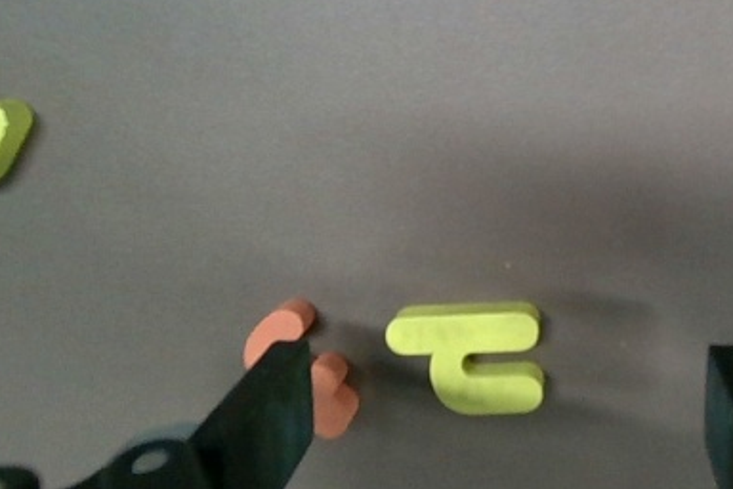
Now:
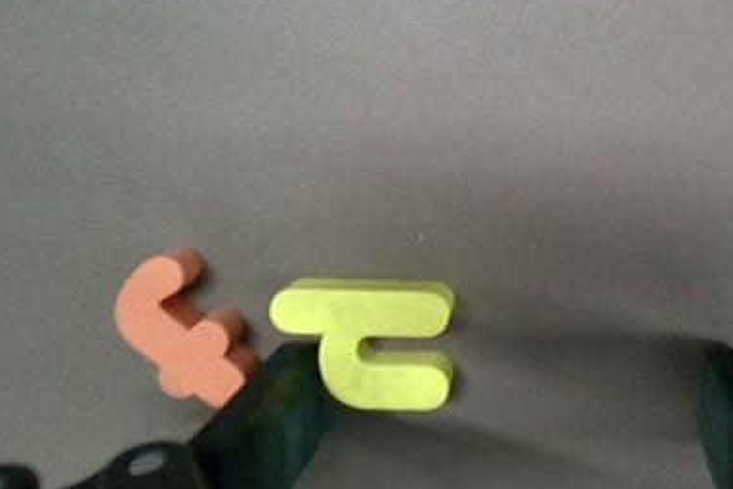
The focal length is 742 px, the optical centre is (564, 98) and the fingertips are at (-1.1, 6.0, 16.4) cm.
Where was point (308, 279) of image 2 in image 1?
[414, 308]
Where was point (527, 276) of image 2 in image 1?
[601, 289]
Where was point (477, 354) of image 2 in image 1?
[564, 362]
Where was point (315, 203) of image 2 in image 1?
[405, 233]
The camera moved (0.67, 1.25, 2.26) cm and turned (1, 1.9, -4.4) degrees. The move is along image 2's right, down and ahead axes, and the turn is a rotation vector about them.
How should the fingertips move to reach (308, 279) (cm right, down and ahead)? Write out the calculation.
In image 1: (414, 308)
Lens distortion: small
Without the rotation = (414, 308) rotated by (-1, -1.9, 4.4) degrees = (371, 310)
Disparity in x = 371 − 308 = 63 px
Pixels from centre = 371 − 564 = -193 px
Depth = (focal length × move right − pixels from centre × move ahead) / disparity = (742 × 0.67 − (-193) × 2.26) / 63 = (497.14 − (-436.18)) / 63 = 933.32 / 63 = 14.8 cm
Right of the camera = (x − centre x) × depth / focal length = (308 − 564) × 14.8 / 742 = -5.1 cm
Down from the camera = (y − centre y) × depth / focal length = (279 − 98) × 14.8 / 742 = 3.6 cm
Offset = (right, down, depth) − fingertips = (-5.1, 3.6, 14.8) − (-1.1, 6.0, 16.4) = (-4.0, -2.4, -1.6) cm
Would the fingertips close on that exact spot? no
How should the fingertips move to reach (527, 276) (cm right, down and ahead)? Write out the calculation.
In image 1: (601, 289)
Lens distortion: small
Without the rotation = (601, 289) rotated by (-1, -1.9, 4.4) degrees = (561, 304)
Disparity in x = 561 − 527 = 34 px
Pixels from centre = 561 − 564 = -3 px
Depth = (focal length × move right − pixels from centre × move ahead) / disparity = (742 × 0.67 − (-3) × 2.26) / 34 = (497.14 − (-6.78)) / 34 = 503.92 / 34 = 14.8 cm
Right of the camera = (x − centre x) × depth / focal length = (527 − 564) × 14.8 / 742 = -0.7 cm
Down from the camera = (y − centre y) × depth / focal length = (276 − 98) × 14.8 / 742 = 3.6 cm
Offset = (right, down, depth) − fingertips = (-0.7, 3.6, 14.8) − (-1.1, 6.0, 16.4) = (0.4, -2.4, -1.6) cm
Would the fingertips close on that exact spot? no
